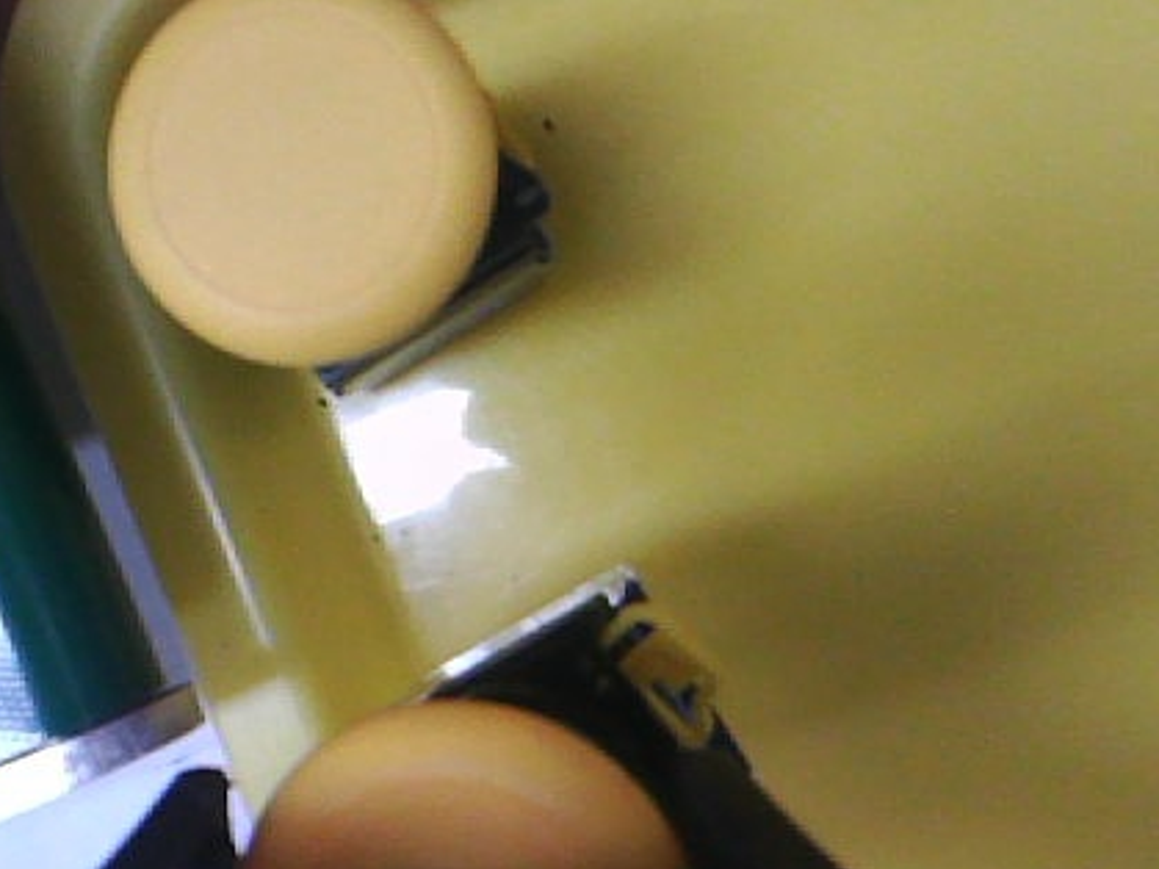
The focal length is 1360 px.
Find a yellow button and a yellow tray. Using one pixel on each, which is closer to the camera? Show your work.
Yellow button: pixel (302, 134), depth ≈ 13.5 cm
Yellow tray: pixel (925, 350), depth ≈ 20.3 cm
Depths: 13.5 < 20.3
Closer to the camera: yellow button
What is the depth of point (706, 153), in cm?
20.6
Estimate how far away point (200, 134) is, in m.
0.136
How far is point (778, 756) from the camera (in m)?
0.208
